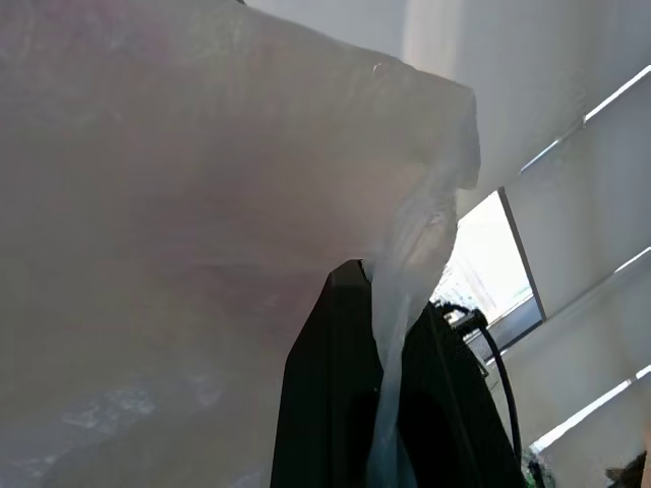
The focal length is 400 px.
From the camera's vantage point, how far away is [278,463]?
2.25 inches

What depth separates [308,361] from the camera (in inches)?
2.60

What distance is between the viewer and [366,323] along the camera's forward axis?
0.069 m

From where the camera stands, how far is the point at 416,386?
0.062 meters

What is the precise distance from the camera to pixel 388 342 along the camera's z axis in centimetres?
6.7

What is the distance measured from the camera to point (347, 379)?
0.062 meters

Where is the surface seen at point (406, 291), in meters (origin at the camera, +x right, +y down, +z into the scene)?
(0.015, 0.009, 0.075)

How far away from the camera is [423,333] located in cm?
6.7

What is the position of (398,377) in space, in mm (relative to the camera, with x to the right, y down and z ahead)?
(12, 21, 63)

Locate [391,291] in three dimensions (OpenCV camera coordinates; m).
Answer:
(0.012, 0.009, 0.075)

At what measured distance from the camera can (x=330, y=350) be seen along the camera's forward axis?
6.5 cm

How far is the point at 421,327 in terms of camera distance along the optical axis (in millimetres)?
68
